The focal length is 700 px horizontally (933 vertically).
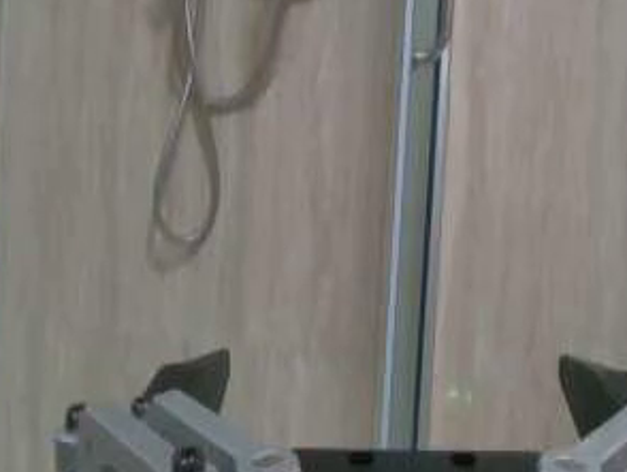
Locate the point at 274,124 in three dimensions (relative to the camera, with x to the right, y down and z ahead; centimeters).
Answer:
(-7.1, -15.8, 130.2)

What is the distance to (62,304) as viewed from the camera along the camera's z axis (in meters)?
1.356

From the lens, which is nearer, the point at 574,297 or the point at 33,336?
the point at 574,297

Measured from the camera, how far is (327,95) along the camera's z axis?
1289 mm

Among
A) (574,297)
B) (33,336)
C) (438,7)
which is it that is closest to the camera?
(438,7)

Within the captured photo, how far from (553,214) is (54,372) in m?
0.957

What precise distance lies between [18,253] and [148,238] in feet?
0.819

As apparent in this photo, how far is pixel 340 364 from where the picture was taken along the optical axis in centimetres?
131.0

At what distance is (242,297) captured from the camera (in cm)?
132.2

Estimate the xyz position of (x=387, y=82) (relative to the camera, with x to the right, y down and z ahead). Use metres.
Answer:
(0.136, -0.212, 1.252)

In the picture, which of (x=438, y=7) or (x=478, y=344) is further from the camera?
(x=478, y=344)

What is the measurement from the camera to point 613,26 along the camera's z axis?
1.231m

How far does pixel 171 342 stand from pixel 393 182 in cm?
59.1

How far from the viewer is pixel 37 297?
4.464 feet

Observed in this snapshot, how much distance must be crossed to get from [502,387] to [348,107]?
0.479 m

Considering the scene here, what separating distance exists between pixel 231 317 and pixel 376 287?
0.897 ft

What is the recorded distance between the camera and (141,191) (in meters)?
1.332

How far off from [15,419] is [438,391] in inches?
31.11

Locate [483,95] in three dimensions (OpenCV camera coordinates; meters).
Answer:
(0.317, -0.197, 1.262)

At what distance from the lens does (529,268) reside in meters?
1.267

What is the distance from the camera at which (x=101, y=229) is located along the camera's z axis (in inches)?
52.86

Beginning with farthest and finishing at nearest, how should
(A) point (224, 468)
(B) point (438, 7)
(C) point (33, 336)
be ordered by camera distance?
(C) point (33, 336), (B) point (438, 7), (A) point (224, 468)
